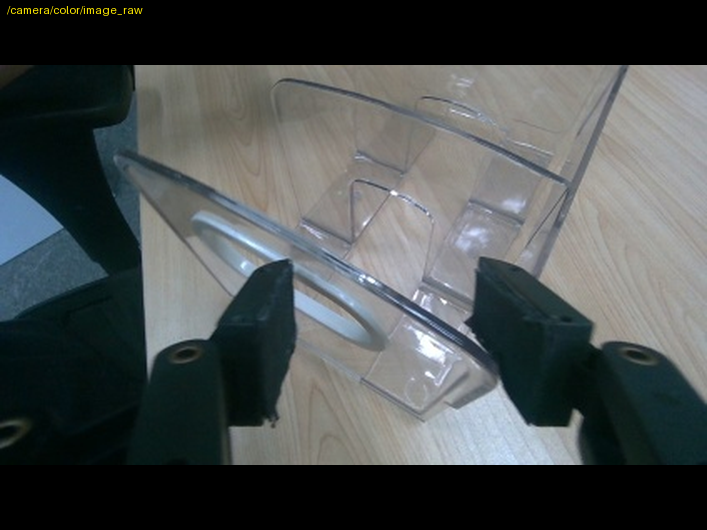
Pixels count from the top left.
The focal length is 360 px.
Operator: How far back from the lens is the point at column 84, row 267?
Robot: 100 cm
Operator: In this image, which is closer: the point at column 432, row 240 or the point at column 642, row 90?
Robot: The point at column 432, row 240
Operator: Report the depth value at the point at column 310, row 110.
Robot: 34 cm
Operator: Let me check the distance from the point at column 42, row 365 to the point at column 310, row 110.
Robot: 32 cm
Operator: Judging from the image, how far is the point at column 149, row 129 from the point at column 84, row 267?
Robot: 87 cm
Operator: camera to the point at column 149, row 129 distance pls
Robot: 34 cm
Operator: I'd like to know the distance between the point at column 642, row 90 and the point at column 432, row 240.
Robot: 26 cm
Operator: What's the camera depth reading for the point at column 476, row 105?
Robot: 33 cm
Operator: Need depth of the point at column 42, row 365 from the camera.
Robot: 29 cm
